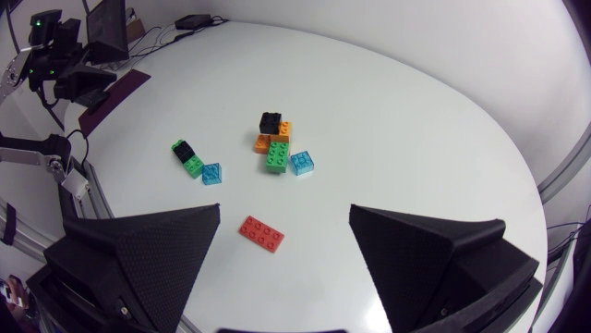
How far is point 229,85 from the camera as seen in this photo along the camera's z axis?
53.3cm

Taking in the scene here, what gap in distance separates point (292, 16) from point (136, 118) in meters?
0.70

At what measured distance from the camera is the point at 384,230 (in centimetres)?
7.3

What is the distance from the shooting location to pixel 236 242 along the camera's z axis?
29.5 cm

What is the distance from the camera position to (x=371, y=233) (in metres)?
0.08

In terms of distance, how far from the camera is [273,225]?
31.1 centimetres

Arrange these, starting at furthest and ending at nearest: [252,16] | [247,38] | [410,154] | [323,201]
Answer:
[252,16], [247,38], [410,154], [323,201]

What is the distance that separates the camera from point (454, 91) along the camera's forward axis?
51.5cm

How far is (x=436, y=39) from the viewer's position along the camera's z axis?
1.535 ft

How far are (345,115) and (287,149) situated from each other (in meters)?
0.18

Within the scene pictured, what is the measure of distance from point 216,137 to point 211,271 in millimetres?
265

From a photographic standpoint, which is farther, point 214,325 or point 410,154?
point 410,154

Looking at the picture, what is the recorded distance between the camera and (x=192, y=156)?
0.36 meters

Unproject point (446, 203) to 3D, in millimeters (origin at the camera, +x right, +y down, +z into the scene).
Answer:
(299, 91, 307)

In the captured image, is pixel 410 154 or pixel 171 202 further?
pixel 410 154

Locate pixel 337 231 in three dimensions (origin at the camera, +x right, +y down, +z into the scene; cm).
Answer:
(7.6, 11.5, 30.0)

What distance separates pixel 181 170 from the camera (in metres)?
0.38

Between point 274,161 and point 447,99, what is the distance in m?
0.56

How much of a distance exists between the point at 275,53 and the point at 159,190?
0.53m

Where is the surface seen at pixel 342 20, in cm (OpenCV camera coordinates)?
(19.8, -49.1, 63.5)

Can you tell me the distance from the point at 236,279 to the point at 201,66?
2.094ft

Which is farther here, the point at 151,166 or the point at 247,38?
the point at 247,38

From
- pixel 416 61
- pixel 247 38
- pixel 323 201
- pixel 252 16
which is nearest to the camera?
pixel 323 201
